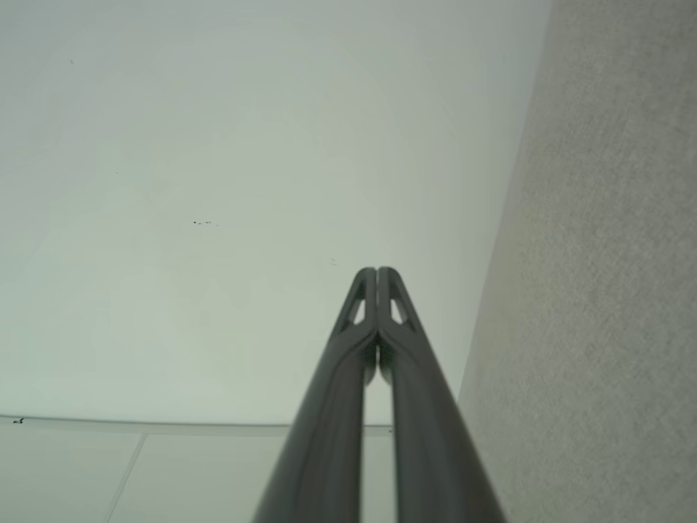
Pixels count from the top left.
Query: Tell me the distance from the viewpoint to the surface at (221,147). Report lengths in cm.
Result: about 59.2 cm
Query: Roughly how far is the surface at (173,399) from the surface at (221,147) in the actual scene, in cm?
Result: about 67.6 cm
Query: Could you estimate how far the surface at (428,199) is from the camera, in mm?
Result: about 626 mm
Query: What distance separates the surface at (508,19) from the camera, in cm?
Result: about 46.2 cm
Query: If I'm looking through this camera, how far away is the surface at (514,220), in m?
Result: about 0.351 m
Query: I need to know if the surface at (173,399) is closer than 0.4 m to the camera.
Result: nope
